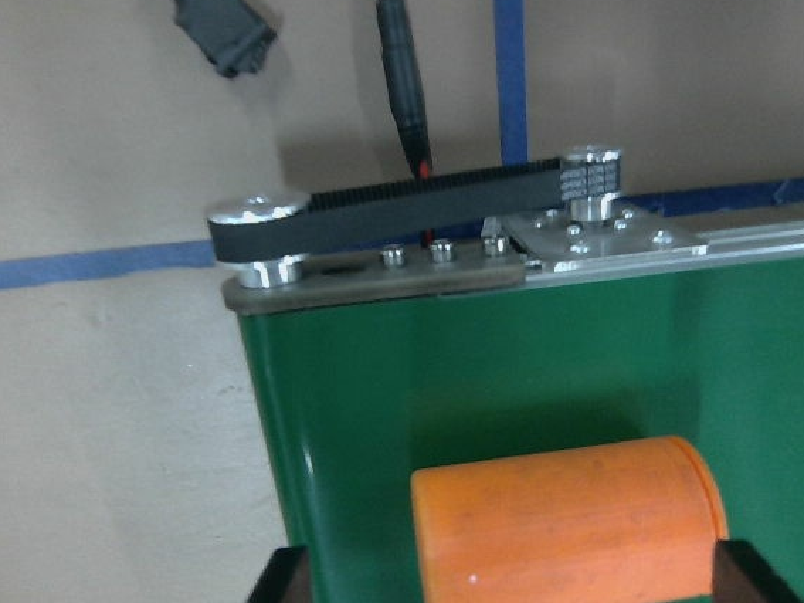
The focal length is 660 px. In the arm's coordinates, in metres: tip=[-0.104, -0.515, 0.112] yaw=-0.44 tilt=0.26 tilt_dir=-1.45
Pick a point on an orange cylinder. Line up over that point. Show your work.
Orange cylinder: at (590, 531)
Going straight down, the gripper lands at: (493, 519)
Gap right in the picture ≈ 0.026 m
Gap up in the picture ≈ -0.003 m
Picture right, in the arm's axes = (cos(yaw), sin(yaw)) = (cos(-0.44), sin(-0.44)) = (0.905, -0.426)
Picture up, in the arm's axes = (-sin(yaw), cos(yaw)) = (0.426, 0.905)
Move = gap right × picture right + gap up × picture up = 0.026 × (0.905, -0.426) + (-0.003) × (0.426, 0.905) = (0.022, -0.014) m
Goal = tip + move = (-0.104, -0.515) + (0.022, -0.014) = (-0.082, -0.529) m
Distance to move = √(0.022² + (-0.014)²) = 0.026 m
Lined up to begin with (within 0.02 m)? 0.026 ≥ 0.02, so no
